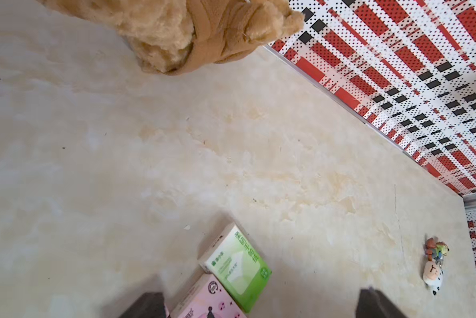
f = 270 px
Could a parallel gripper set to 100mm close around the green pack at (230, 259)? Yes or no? Yes.
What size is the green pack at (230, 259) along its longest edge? Roughly 76mm.
